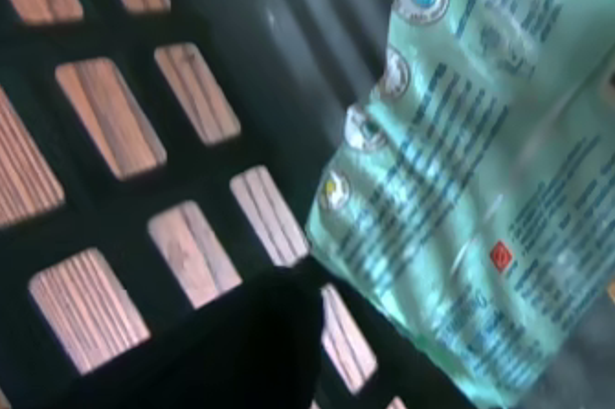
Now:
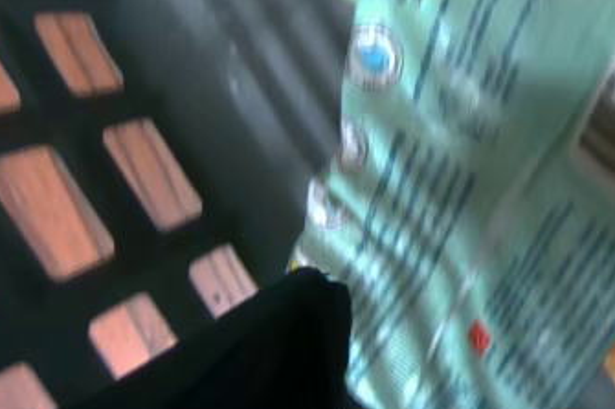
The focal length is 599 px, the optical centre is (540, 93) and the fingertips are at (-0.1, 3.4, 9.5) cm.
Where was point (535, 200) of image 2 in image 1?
[564, 132]
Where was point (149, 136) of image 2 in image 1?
[194, 60]
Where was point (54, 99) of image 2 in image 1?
[111, 15]
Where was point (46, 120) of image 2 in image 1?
[106, 34]
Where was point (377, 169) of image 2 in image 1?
[416, 98]
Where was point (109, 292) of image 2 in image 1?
[163, 196]
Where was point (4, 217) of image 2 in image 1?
[74, 118]
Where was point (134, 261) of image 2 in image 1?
[183, 171]
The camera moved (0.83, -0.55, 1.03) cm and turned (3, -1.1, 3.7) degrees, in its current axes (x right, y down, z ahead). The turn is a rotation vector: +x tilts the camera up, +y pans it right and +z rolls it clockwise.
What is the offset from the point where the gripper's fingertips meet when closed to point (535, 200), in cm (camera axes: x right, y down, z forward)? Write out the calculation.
Match in image 1: (564, 132)
Lens distortion: small
Corrected for the turn = (564, 132) rotated by (-3, 1.1, -3.7) degrees = (579, 162)
Shift in x = 579 − 535 = 44 px
Pixels from centre = 579 − 540 = 39 px
Depth = (focal length × move right − pixels from centre × move ahead) ÷ shift = (599 × 0.83 − 39 × 1.03) ÷ 44 = (497.17 − 40.17) ÷ 44 = 457 ÷ 44 = 10.4 cm
Right of the camera = (x − centre x) × depth ÷ focal length = (535 − 540) × 10.4 ÷ 599 = -0.1 cm
Down from the camera = (y − centre y) × depth ÷ focal length = (200 − 93) × 10.4 ÷ 599 = 1.9 cm
From the fingertips = (right, down, depth) − fingertips = (-0.1, 1.9, 10.4) − (-0.1, 3.4, 9.5) = (0.0, -1.5, 0.9) cm
Would closing now pinch that exact spot? maybe
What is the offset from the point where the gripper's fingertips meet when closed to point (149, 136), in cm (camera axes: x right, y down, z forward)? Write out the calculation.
Match in image 1: (194, 60)
Lens distortion: small
Corrected for the turn = (194, 60) rotated by (-3, 1.1, -3.7) degrees = (209, 113)
Shift in x = 209 − 149 = 60 px
Pixels from centre = 209 − 540 = -331 px
Depth = (focal length × move right − pixels from centre × move ahead) ÷ shift = (599 × 0.83 − (-331) × 1.03) ÷ 60 = (497.17 − (-340.93)) ÷ 60 = 838.1 ÷ 60 = 14.0 cm
Right of the camera = (x − centre x) × depth ÷ focal length = (149 − 540) × 14.0 ÷ 599 = -9.1 cm
Down from the camera = (y − centre y) × depth ÷ focal length = (136 − 93) × 14.0 ÷ 599 = 1.0 cm
From the fingertips = (right, down, depth) − fingertips = (-9.1, 1.0, 14.0) − (-0.1, 3.4, 9.5) = (-9.0, -2.4, 4.5) cm
Would closing now pinch that exact spot? no
